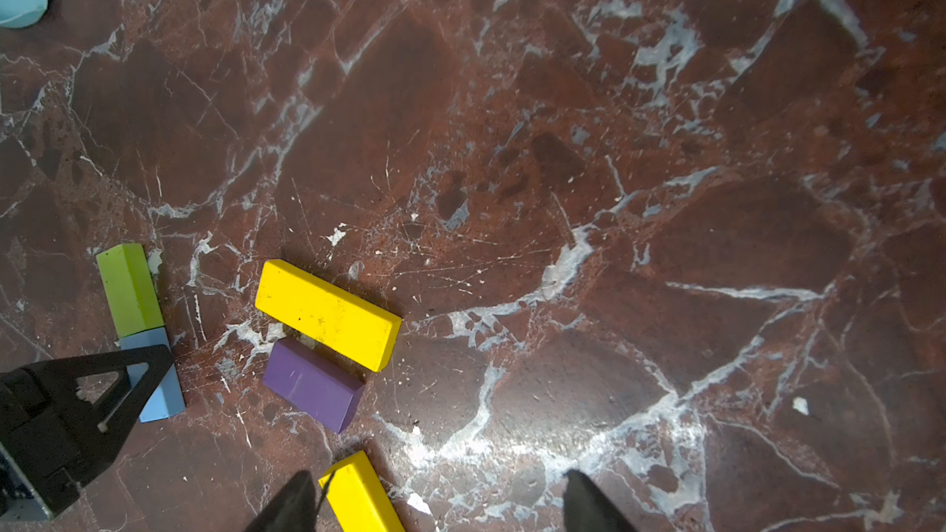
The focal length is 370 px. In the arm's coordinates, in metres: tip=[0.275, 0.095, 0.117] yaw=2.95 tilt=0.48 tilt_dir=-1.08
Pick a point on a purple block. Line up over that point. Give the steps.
Purple block: pixel (320, 389)
Where the gripper would land: (504, 355)
Error right in the picture ≈ -0.108 m
Error up in the picture ≈ -0.026 m
Picture right, in the arm's axes = (cos(yaw), sin(yaw)) = (cos(2.95), sin(2.95)) = (-0.982, 0.190)
Picture up, in the arm's axes = (-sin(yaw), cos(yaw)) = (-0.190, -0.982)
Move = error right · picture right + error up · picture up = -0.108 · (-0.982, 0.190) + (-0.026) · (-0.190, -0.982) = (0.111, 0.005) m
New position = tip + move = (0.275, 0.095) + (0.111, 0.005) = (0.386, 0.100) m
Distance to move = √(0.111² + 0.005²) = 0.111 m
Lined up to begin with (within 0.02 m)? 0.111 ≥ 0.02, so no
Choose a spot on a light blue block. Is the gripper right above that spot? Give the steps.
Light blue block: pixel (164, 405)
Where the gripper would land: (504, 355)
Error right in the picture ≈ -0.238 m
Error up in the picture ≈ -0.052 m
Picture right, in the arm's axes = (cos(yaw), sin(yaw)) = (cos(2.95), sin(2.95)) = (-0.982, 0.190)
Picture up, in the arm's axes = (-sin(yaw), cos(yaw)) = (-0.190, -0.982)
Move = error right · picture right + error up · picture up = -0.238 · (-0.982, 0.190) + (-0.052) · (-0.190, -0.982) = (0.244, 0.006) m
New position = tip + move = (0.275, 0.095) + (0.244, 0.006) = (0.519, 0.101) m
Distance to move = √(0.244² + 0.006²) = 0.244 m
Lined up (within 0.02 m)? 0.244 ≥ 0.02, so no
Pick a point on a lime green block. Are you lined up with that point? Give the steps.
Lime green block: pixel (121, 263)
Where the gripper would land: (504, 355)
Error right in the picture ≈ -0.271 m
Error up in the picture ≈ 0.042 m
Picture right, in the arm's axes = (cos(yaw), sin(yaw)) = (cos(2.95), sin(2.95)) = (-0.982, 0.190)
Picture up, in the arm's axes = (-sin(yaw), cos(yaw)) = (-0.190, -0.982)
Move = error right · picture right + error up · picture up = -0.271 · (-0.982, 0.190) + 0.042 · (-0.190, -0.982) = (0.258, -0.093) m
New position = tip + move = (0.275, 0.095) + (0.258, -0.093) = (0.533, 0.002) m
Distance to move = √(0.258² + (-0.093)²) = 0.274 m
Lined up (within 0.02 m)? 0.274 ≥ 0.02, so no
